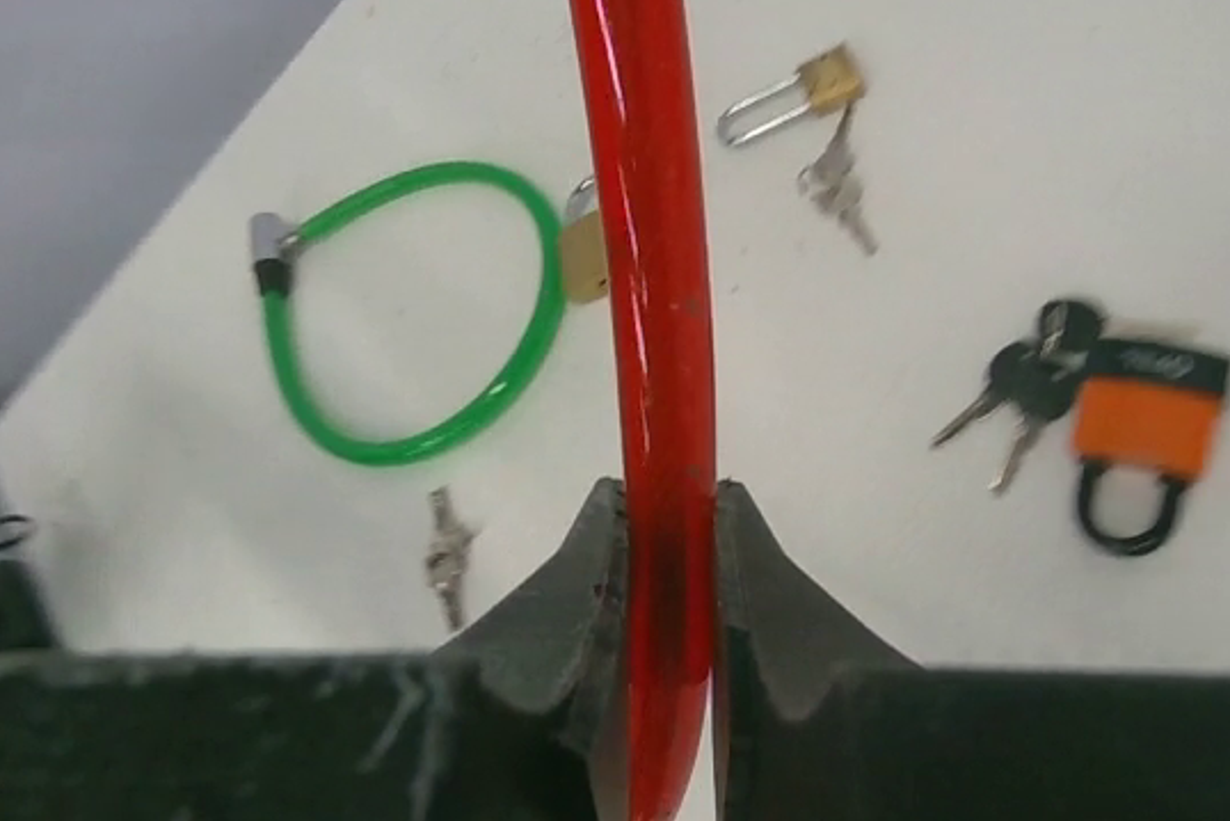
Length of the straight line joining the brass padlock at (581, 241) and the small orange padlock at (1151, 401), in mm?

Straight line: 265 mm.

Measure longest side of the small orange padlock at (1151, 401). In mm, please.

close to 70 mm

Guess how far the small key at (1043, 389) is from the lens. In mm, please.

Maybe 321 mm.

